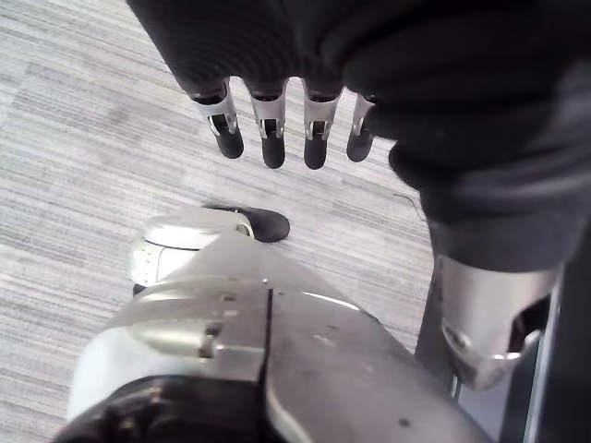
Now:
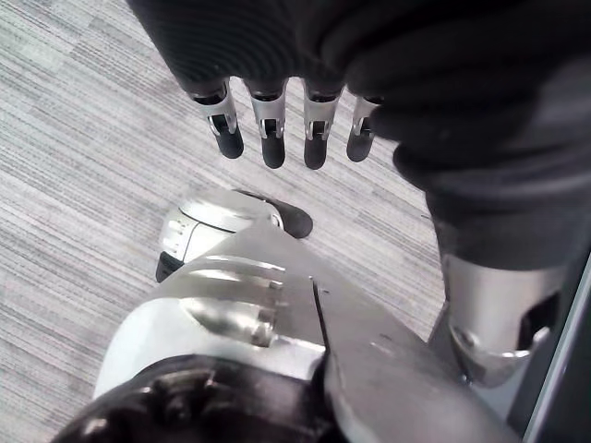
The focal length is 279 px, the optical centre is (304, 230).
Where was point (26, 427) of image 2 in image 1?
out of view
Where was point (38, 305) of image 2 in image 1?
[30, 360]
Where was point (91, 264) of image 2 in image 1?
[75, 308]
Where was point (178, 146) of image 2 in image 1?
[139, 173]
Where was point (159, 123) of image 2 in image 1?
[115, 154]
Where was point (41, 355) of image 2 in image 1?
[44, 409]
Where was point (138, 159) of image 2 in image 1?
[101, 194]
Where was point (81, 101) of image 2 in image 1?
[33, 149]
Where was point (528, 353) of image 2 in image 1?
on the gripper
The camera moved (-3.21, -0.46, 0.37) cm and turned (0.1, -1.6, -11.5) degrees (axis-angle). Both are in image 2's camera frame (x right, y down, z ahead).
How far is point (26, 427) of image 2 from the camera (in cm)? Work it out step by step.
Match in image 1: out of view, so can't triangulate
Depth ≈ 51.4 cm
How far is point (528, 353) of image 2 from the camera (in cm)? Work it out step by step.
Match in image 1: it moves with the camera, so can't triangulate
Depth ≈ 8.7 cm
